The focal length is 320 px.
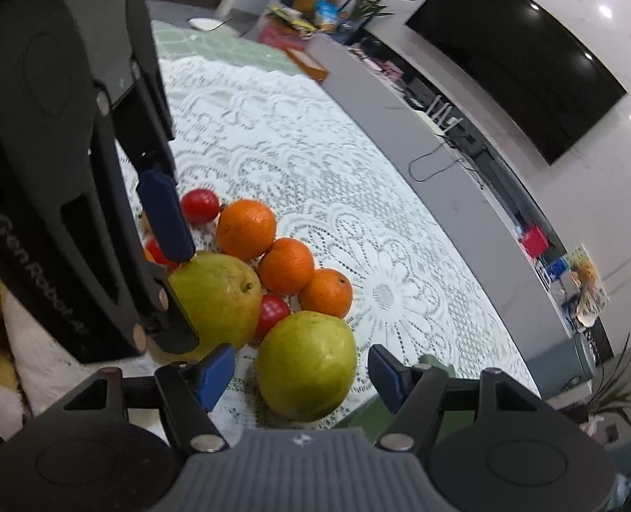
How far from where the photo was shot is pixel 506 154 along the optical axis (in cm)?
155.5

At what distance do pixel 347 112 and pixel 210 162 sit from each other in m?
1.777

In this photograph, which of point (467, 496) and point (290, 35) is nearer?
point (467, 496)

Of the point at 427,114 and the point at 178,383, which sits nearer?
the point at 178,383

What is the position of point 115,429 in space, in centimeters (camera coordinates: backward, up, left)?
(-5.0, -3.5, 4.1)

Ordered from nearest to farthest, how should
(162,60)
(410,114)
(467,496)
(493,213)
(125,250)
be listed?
(467,496)
(125,250)
(162,60)
(493,213)
(410,114)

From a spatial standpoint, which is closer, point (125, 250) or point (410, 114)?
point (125, 250)

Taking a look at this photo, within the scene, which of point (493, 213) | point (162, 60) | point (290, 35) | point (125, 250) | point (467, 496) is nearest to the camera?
point (467, 496)

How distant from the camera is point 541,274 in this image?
141.0 centimetres

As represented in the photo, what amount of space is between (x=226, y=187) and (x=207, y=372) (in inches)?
8.98

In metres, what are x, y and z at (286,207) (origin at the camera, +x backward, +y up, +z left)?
(-0.333, 0.050, 0.030)

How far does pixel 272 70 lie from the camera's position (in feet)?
1.832

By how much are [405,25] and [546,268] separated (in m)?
1.732

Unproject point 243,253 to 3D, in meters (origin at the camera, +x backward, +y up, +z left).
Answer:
(-0.238, 0.002, 0.054)

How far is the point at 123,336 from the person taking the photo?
0.060 metres

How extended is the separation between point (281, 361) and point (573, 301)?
1925 mm

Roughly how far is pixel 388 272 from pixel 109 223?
1.075ft

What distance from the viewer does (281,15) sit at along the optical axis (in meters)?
1.744

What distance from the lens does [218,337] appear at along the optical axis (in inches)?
6.27

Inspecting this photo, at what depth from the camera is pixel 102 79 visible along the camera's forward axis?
0.069 meters

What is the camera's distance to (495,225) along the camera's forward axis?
4.846 feet

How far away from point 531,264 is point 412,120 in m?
1.000

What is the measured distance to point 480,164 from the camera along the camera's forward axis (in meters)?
1.711
